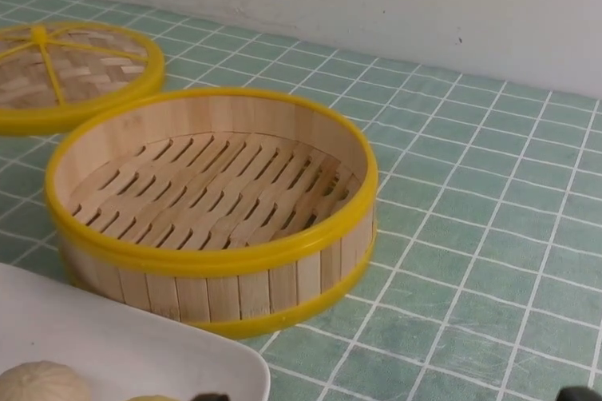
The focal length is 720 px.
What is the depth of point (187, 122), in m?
0.586
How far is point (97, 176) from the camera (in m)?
0.541
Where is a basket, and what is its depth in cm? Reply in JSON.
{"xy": [210, 182], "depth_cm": 54.7}
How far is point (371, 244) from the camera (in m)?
0.519
